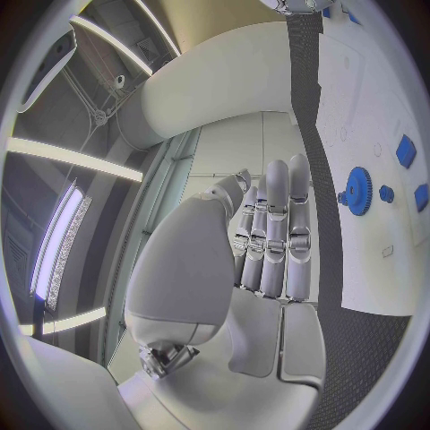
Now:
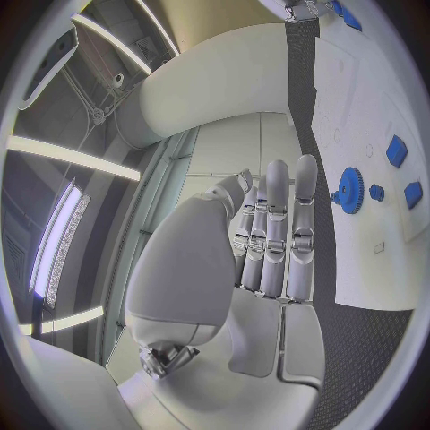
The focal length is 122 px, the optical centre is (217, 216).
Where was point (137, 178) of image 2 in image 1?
[139, 179]
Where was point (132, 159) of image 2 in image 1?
[134, 160]
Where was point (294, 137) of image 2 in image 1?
[297, 136]
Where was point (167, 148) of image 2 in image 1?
[170, 149]
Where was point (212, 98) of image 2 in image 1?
[214, 98]
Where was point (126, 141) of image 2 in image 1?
[128, 143]
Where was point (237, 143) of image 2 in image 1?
[240, 143]
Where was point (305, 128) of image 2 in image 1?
[310, 127]
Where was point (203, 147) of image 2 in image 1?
[206, 147]
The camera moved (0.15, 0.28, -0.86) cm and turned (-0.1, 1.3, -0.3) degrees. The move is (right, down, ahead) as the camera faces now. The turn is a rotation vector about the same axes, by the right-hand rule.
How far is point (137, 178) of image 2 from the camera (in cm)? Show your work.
In image 1: (139, 179)
Lens distortion: too large to triangulate
Estimated depth ≈ 130.1 cm
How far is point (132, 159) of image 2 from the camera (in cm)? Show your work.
In image 1: (134, 160)
Lens distortion: too large to triangulate
Estimated depth ≈ 178.7 cm
